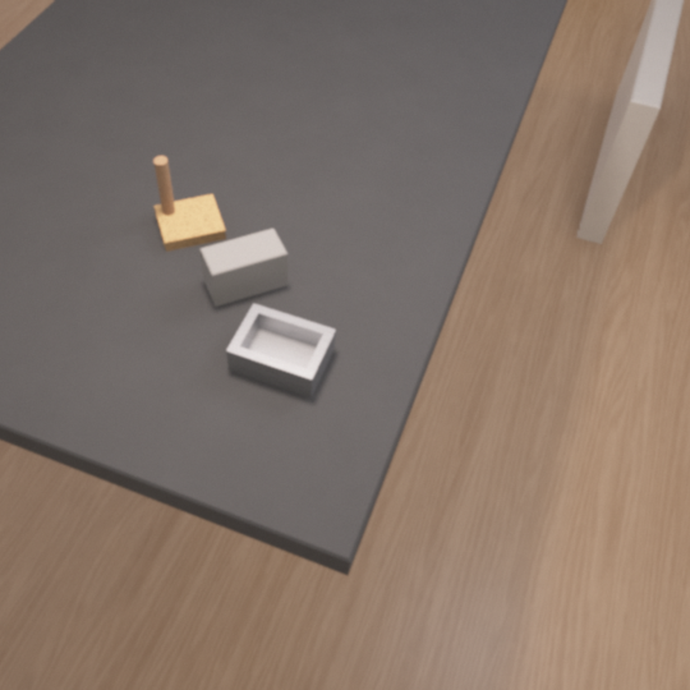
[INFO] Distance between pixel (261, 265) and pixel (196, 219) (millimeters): 114 mm
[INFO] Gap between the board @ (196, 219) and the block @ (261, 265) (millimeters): 45 mm
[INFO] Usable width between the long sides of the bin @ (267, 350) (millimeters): 41 mm
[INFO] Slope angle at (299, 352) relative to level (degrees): 0°
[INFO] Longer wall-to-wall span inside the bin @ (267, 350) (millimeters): 62 mm
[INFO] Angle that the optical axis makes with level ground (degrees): 52°
